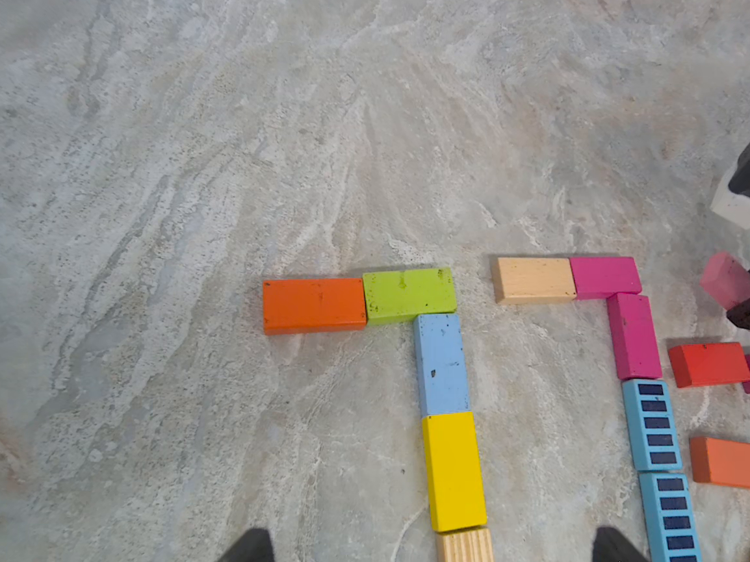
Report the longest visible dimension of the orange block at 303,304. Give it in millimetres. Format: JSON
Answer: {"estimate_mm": 60}
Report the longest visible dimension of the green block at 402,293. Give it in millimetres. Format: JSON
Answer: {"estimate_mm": 60}
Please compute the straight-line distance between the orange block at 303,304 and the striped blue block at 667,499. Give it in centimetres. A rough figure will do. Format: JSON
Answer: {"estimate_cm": 27}
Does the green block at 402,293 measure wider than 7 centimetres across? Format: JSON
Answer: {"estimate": false}
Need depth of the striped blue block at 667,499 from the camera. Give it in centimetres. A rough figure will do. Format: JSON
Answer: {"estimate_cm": 29}
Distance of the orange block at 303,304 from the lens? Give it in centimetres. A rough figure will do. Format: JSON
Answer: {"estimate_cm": 27}
